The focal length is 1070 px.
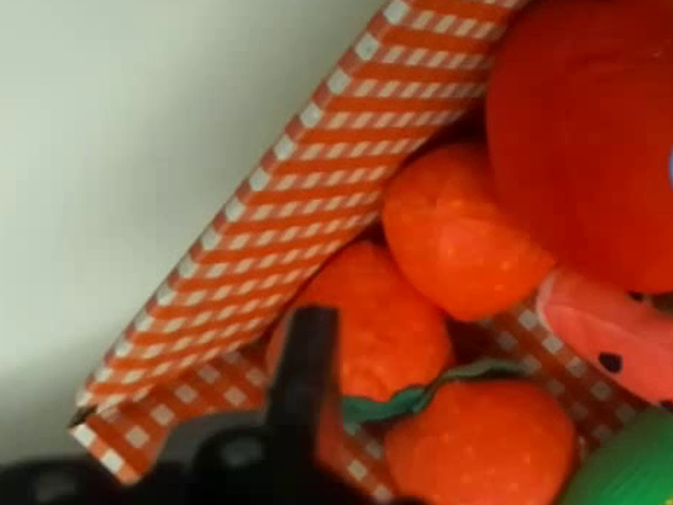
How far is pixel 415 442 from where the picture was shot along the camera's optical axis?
31.6 cm

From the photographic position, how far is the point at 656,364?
276 mm

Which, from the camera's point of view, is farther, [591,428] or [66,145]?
[66,145]

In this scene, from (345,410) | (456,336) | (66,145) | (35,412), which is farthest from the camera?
(35,412)

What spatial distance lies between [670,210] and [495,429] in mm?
101

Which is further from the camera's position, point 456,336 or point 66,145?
point 66,145

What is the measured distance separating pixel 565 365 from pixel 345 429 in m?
0.073

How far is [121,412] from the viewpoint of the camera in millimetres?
322

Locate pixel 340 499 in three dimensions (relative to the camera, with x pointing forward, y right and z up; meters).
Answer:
(0.108, 0.001, -0.025)

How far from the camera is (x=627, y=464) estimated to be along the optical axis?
0.296m

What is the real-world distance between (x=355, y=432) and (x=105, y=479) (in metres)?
0.211

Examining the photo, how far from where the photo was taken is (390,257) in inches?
12.67

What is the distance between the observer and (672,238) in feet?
0.772

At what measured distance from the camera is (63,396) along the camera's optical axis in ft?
1.370

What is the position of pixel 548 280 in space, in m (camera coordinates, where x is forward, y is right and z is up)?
(0.301, 0.060, -0.008)

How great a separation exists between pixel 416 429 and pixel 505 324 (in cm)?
4.9

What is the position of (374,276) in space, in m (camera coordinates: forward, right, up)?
(0.316, 0.012, -0.007)

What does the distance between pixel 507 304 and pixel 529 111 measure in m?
0.072

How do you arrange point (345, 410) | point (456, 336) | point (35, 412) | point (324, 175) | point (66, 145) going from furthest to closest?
1. point (35, 412)
2. point (66, 145)
3. point (456, 336)
4. point (345, 410)
5. point (324, 175)

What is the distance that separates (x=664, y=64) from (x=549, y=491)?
0.442 ft

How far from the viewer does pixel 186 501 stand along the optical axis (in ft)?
0.377

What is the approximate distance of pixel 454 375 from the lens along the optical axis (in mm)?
315

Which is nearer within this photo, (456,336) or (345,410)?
(345,410)
